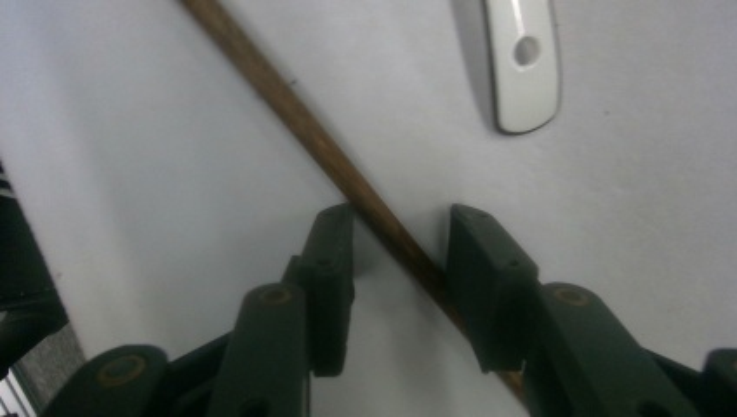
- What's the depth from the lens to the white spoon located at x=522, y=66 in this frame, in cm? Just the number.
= 9
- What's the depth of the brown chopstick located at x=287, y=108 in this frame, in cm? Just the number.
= 10
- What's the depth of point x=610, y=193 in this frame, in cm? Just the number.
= 11
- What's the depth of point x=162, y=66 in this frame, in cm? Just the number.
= 10
